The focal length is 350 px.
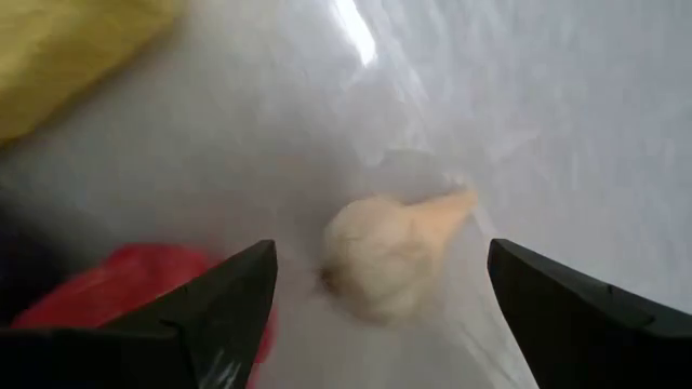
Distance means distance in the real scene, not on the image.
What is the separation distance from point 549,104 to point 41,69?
0.638 ft

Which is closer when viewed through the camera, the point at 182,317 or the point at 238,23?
the point at 182,317

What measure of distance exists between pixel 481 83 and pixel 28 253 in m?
0.205

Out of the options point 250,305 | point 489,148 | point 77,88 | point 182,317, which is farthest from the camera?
point 489,148

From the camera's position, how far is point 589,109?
0.160m

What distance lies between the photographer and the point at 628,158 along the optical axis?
167 millimetres

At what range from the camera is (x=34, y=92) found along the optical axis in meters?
0.116

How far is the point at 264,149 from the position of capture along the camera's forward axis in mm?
148

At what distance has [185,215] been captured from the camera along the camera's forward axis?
0.493 feet

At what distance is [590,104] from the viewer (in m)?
0.159

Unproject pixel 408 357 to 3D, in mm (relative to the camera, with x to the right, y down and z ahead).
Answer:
(31, 81, 177)

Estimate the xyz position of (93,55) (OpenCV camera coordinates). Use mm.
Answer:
(-88, -49, 121)

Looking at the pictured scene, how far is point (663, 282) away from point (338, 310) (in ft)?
0.563

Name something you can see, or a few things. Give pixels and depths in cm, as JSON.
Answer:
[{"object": "pale garlic-shaped bulb", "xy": [391, 251], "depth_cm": 15.3}]

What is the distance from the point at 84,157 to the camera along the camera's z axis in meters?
0.141

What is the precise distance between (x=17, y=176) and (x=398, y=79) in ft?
0.522

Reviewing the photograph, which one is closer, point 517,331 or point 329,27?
point 517,331

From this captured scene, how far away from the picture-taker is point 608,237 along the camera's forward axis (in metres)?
0.175
